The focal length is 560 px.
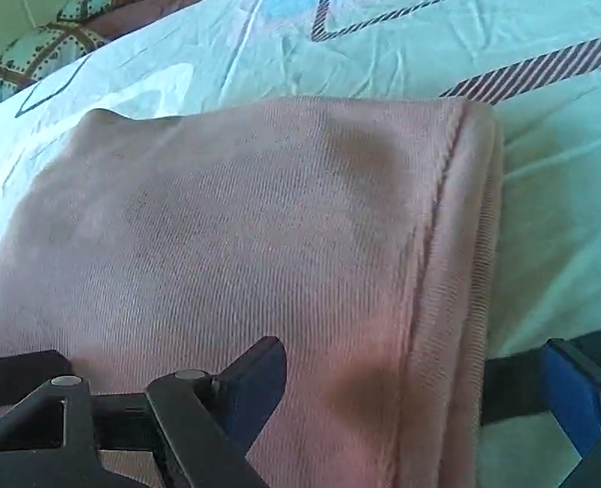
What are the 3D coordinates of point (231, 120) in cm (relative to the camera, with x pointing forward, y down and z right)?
(26.7, -5.9, -3.5)

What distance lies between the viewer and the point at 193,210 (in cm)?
23.1

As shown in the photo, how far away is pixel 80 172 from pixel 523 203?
22.0 centimetres

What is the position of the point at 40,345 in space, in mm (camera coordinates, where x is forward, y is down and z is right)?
(221, 44, -113)

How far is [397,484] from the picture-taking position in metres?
0.142

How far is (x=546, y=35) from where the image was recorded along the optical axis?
0.808 ft

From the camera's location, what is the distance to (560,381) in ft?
0.351

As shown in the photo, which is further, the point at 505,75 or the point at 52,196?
the point at 52,196

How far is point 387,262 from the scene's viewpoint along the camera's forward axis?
0.587ft

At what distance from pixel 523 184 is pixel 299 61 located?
184 millimetres

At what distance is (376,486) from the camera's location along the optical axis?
0.470 feet

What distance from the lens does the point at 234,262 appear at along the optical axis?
0.205 m

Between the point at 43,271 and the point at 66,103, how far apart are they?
0.335 m

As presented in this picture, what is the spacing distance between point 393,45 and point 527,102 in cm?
10.3

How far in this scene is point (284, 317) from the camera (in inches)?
7.23

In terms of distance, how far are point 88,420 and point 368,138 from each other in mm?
170

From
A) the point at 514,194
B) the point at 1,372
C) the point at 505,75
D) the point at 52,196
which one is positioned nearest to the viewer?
the point at 1,372

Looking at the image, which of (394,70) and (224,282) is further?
(394,70)

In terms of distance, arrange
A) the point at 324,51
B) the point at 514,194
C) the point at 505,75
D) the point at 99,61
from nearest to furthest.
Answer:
1. the point at 514,194
2. the point at 505,75
3. the point at 324,51
4. the point at 99,61

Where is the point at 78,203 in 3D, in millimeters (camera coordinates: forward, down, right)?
(265, -18, -112)

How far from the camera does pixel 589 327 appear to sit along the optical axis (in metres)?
0.160

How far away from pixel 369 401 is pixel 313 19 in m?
0.293

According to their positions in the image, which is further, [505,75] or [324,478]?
[505,75]
